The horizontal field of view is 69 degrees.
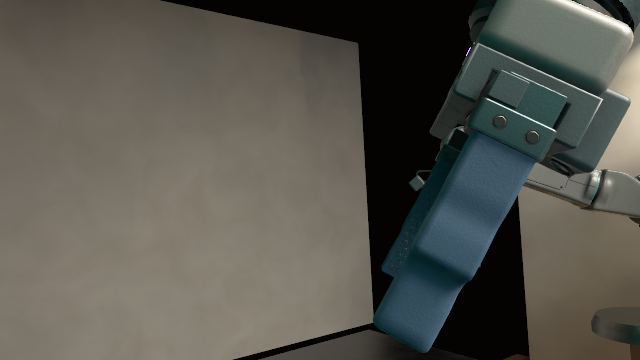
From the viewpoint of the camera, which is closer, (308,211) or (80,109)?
(80,109)

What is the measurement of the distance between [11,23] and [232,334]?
2.66 meters

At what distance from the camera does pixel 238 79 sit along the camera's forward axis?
153.32 inches

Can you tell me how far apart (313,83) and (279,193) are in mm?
1103

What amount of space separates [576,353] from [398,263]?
327.1 centimetres

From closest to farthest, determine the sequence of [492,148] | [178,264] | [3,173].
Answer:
1. [492,148]
2. [3,173]
3. [178,264]

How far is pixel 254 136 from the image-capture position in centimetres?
394.6

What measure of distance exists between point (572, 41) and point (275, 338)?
13.258ft

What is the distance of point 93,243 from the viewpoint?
124.20 inches

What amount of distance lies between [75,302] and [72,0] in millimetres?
2036

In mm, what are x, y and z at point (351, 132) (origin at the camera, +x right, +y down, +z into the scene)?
(310, -468, 4593)

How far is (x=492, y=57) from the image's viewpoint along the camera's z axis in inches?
6.47

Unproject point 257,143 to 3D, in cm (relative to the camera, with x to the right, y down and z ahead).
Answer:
(-53.0, -31.0, 395.9)

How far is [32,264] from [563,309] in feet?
11.14

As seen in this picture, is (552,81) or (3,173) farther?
(3,173)

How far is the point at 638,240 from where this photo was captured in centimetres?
266.2

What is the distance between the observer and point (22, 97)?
2.97 metres

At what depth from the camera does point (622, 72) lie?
2.72 m

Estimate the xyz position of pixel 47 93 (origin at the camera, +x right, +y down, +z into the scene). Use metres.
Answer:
(-1.785, -0.567, 3.055)

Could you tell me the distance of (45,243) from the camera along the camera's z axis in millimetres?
2989

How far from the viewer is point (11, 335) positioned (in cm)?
284.9

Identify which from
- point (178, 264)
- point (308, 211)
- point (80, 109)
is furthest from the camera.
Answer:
point (308, 211)

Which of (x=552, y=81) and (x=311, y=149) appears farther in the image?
(x=311, y=149)
